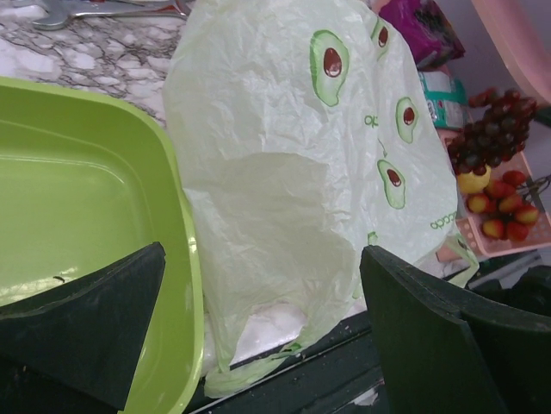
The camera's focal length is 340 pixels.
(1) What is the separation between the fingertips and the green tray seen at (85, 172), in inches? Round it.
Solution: 11 in
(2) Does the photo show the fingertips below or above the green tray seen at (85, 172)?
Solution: below
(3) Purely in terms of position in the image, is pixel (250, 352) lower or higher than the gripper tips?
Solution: lower
